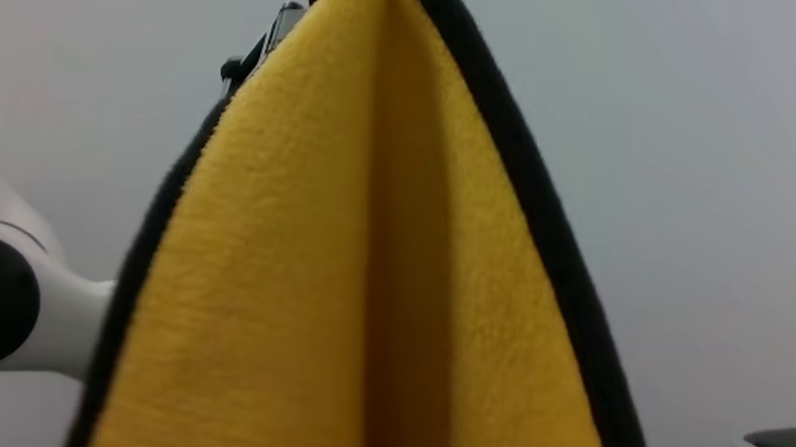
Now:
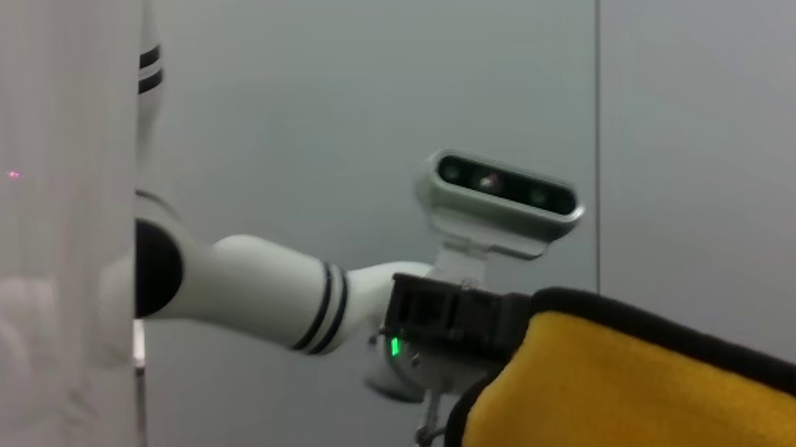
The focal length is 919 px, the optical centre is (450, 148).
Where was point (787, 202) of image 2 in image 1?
[632, 304]
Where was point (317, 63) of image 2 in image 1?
[104, 167]
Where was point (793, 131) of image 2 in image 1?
[631, 226]
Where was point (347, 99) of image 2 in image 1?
[138, 205]
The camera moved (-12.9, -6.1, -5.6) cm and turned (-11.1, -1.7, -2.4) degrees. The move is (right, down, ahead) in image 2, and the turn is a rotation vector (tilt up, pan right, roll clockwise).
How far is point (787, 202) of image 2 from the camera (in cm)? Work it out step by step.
In image 1: (632, 304)
Lens distortion: small
Corrected for the turn = (632, 304) rotated by (11.1, 1.7, 2.4) degrees = (655, 133)
Shift in x = 655 - 787 = -132 px
Pixels from centre = 655 - 450 = 205 px
Depth = (focal length * move right - pixels from centre * move ahead) / shift = (919 * (-12.9) - 205 * (-5.6)) / (-132) = (-11855.1 - (-1148)) / (-132) = -10707.1 / (-132) = 81.1 cm
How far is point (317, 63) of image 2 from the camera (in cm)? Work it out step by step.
In image 1: (104, 167)
Lens distortion: small
Corrected for the turn = (104, 167) rotated by (11.1, 1.7, 2.4) degrees = (133, -26)
Shift in x = 133 - 317 = -184 px
Pixels from centre = 133 - 450 = -317 px
Depth = (focal length * move right - pixels from centre * move ahead) / shift = (919 * (-12.9) - (-317) * (-5.6)) / (-184) = (-11855.1 - 1775.2) / (-184) = -13630.3 / (-184) = 74.1 cm
